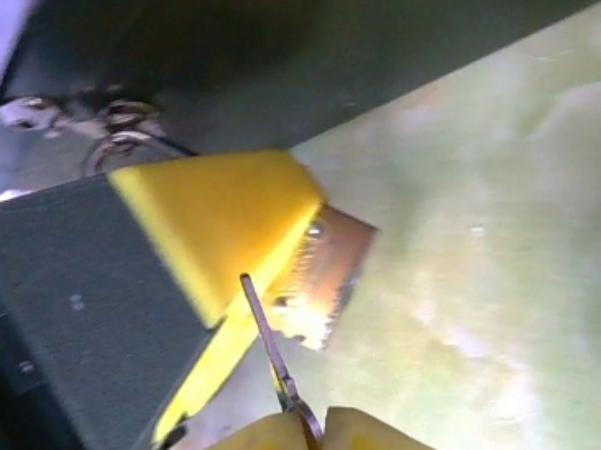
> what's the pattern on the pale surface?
It has a blotchy, marble-like pattern in pale green and cream.
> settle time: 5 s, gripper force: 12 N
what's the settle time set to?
The settle time is 5 s.
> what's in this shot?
A close-up of a yellow plastic piece with a toothed metal plate beside it, next to dark panels on a pale marbled surface, with a thin metal tip and yellow gripper parts at the bottom.
> How far is the object at pixel (327, 268) from the table at pixel (593, 294), in cm?
5.2
> Not the length, the width: how wide is the object at pixel (327, 268), in cm?
1.4
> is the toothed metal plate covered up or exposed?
Partly exposed
